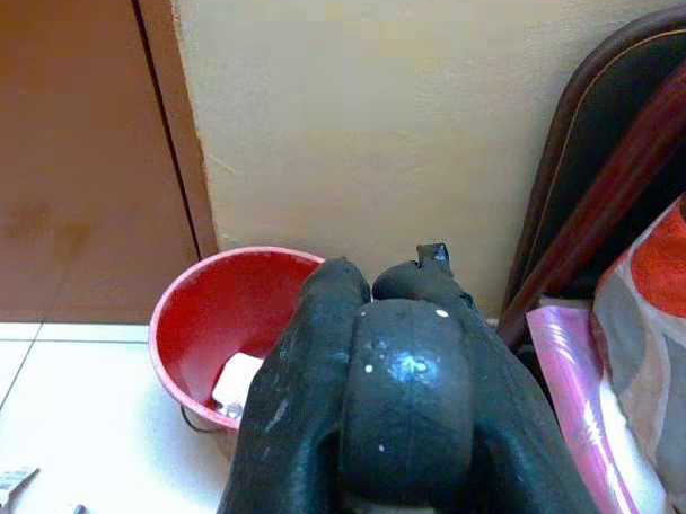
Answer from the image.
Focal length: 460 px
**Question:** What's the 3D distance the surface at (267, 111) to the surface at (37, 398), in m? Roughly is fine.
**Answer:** 0.67

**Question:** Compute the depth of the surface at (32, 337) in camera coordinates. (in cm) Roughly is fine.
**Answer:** 87

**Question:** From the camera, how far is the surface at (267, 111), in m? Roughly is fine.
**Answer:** 0.54

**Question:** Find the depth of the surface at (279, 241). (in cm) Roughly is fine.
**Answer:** 71

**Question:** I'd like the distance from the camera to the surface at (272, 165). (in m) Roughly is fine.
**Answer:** 0.60

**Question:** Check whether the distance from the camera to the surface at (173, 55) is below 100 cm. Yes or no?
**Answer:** Yes.

